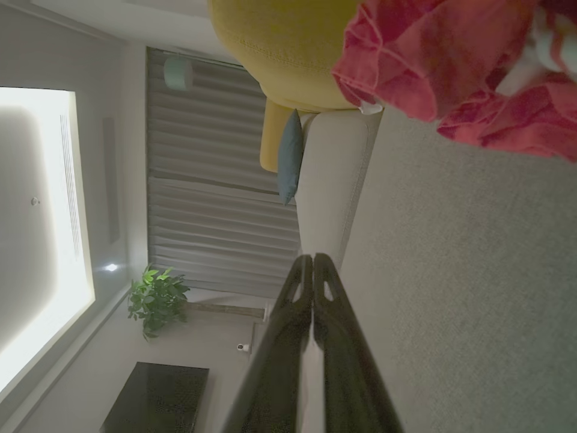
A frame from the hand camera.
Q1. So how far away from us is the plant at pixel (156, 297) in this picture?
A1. 355.0 cm

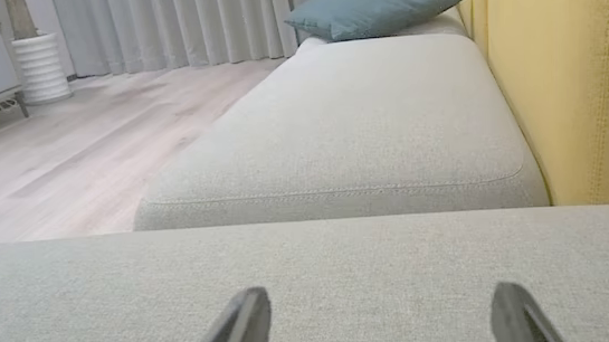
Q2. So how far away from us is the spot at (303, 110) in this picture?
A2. 94.0 cm

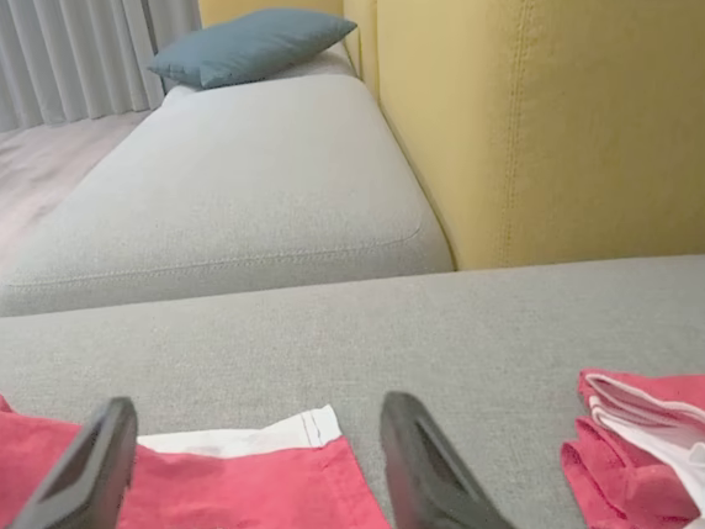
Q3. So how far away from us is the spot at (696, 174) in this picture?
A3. 60.1 cm

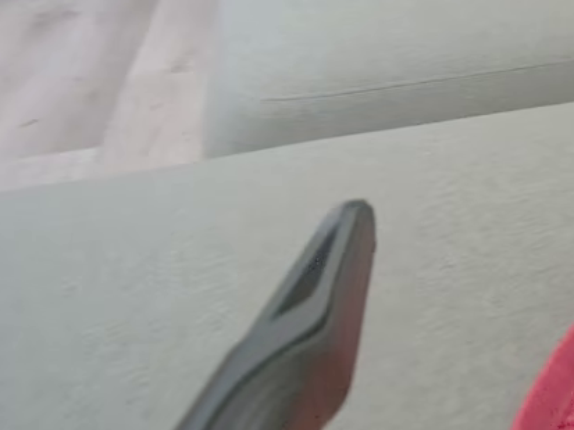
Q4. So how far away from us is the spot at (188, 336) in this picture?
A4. 32.8 cm

